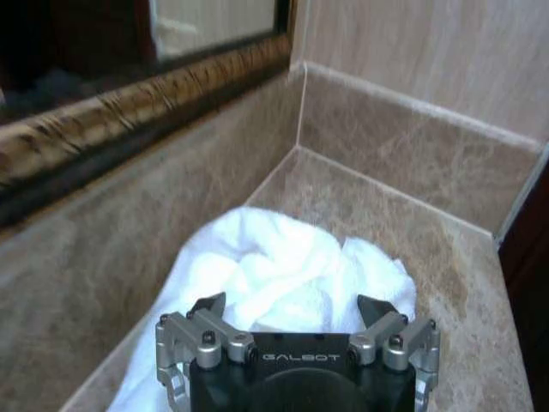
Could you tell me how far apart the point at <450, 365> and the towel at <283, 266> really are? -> 20.6 centimetres.
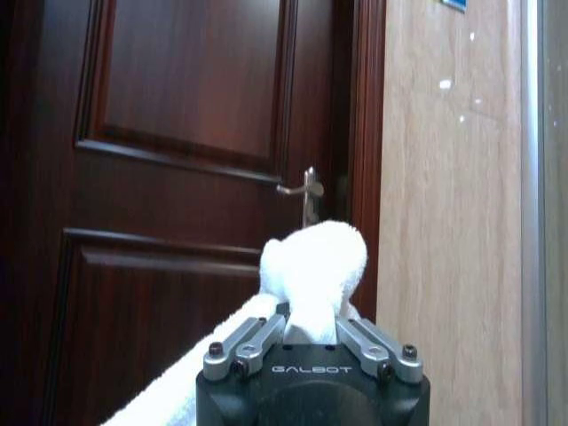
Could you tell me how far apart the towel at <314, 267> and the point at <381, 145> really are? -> 52.6 centimetres.
